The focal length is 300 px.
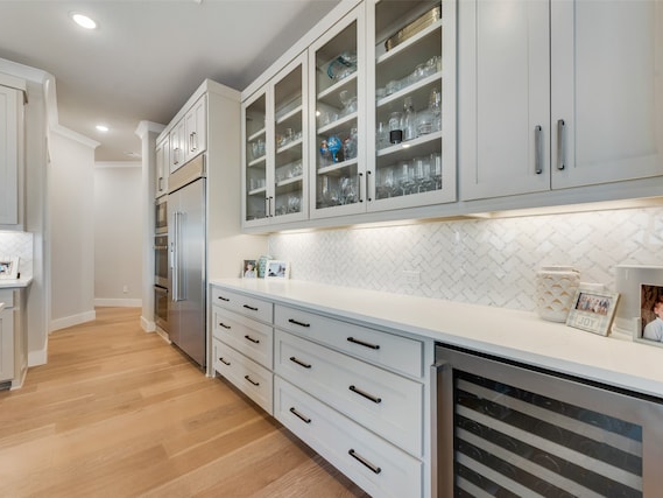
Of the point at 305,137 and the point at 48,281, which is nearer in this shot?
the point at 305,137

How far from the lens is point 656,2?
36.3 inches

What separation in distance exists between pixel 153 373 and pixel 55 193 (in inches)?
132

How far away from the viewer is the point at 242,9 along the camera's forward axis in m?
2.12

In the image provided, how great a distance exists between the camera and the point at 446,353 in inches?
41.3

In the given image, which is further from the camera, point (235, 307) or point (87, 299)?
point (87, 299)

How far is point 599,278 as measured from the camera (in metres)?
1.24

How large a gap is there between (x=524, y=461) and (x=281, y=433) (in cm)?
145

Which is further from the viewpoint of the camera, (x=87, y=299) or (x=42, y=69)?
(x=87, y=299)

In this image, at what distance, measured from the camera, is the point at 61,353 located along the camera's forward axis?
3.25 meters

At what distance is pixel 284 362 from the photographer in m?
1.80

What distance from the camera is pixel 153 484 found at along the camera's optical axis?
57.9 inches

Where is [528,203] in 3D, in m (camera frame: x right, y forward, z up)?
(0.73, 1.16, 0.17)

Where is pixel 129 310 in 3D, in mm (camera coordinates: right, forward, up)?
(-3851, 5577, -1172)

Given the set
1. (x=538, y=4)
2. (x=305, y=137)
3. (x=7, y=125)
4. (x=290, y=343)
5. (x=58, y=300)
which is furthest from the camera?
(x=58, y=300)

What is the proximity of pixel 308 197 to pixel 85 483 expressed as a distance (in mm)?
1988

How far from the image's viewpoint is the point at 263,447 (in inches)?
70.0

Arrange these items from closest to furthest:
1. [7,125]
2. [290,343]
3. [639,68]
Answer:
[639,68], [290,343], [7,125]

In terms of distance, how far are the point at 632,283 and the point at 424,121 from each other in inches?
41.8

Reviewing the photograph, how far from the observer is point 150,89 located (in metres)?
3.16

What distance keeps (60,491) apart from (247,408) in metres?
1.05

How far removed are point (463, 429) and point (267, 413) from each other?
153 centimetres

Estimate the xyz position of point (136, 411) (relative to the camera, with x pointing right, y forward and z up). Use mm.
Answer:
(-1421, 2134, -1177)
